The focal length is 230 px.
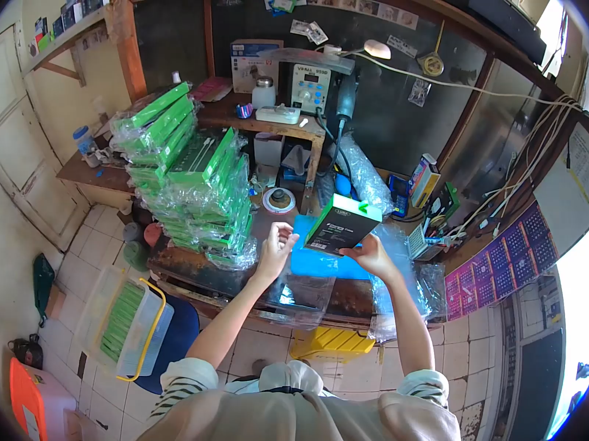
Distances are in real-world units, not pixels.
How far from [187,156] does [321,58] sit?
0.344 m

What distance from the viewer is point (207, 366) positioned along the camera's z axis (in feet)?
0.926

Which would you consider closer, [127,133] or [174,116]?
[127,133]

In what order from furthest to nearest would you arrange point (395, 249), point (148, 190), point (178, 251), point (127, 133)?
point (395, 249) → point (178, 251) → point (148, 190) → point (127, 133)

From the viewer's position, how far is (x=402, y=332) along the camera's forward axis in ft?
1.131

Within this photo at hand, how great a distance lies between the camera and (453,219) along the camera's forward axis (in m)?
0.836

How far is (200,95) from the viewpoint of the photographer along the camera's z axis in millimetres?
513

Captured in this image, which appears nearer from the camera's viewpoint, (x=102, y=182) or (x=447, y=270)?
(x=447, y=270)

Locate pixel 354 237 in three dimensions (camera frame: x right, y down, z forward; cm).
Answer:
(11.2, 3.2, 41.1)

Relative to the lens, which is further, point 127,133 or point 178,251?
point 178,251

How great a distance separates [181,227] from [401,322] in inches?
21.38

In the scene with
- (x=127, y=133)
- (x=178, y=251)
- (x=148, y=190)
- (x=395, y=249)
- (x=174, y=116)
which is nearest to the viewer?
(x=127, y=133)

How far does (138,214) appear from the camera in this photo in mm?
1229

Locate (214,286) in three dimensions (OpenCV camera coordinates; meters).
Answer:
(-0.210, 0.177, 0.554)

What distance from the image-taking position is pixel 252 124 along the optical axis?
47.5 centimetres

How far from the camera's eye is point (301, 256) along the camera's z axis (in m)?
0.616

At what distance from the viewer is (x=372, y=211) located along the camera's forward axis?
0.359 metres

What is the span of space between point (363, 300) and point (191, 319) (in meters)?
0.661

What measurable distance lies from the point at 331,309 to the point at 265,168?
1.727 feet

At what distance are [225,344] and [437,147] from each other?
0.878 m

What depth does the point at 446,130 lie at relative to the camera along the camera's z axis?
61.7 cm

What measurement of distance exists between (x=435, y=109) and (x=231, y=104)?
66.8cm

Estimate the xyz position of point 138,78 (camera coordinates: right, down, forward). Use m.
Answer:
(-0.335, -0.305, 0.326)
